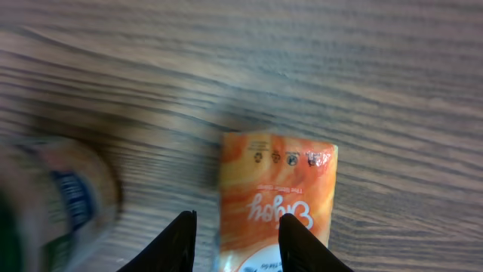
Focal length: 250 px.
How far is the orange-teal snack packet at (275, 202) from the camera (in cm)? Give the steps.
Actual size ≈ 4.8 cm
Edge pixels: (220, 202), (332, 203)
Size in pixels = √((332 − 220)² + (203 − 202)²) = 112 px
Distance = focal length × actual size ÷ size in pixels = 250 × 4.8 ÷ 112 = 10.7 cm
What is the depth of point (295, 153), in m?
0.102
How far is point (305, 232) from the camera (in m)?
0.074
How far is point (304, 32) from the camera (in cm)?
13.0
